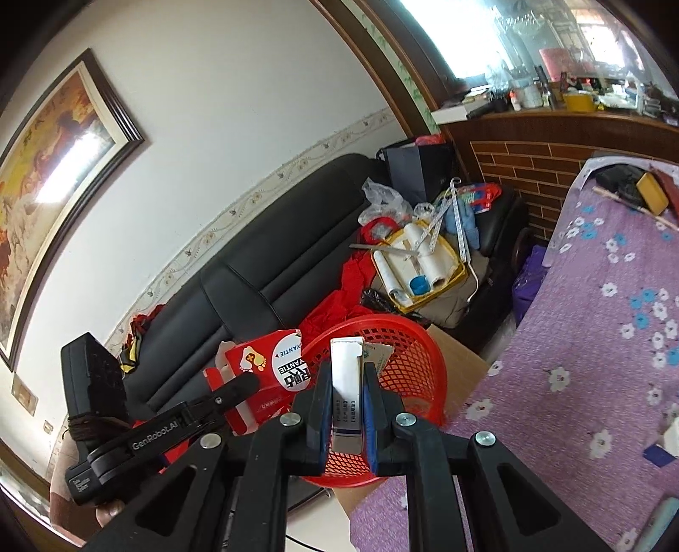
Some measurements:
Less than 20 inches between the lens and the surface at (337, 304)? No
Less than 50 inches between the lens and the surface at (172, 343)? Yes
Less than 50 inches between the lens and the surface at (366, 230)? Yes
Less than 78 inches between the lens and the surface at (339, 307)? Yes
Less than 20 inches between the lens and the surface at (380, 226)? No
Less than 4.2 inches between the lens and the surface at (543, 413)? No
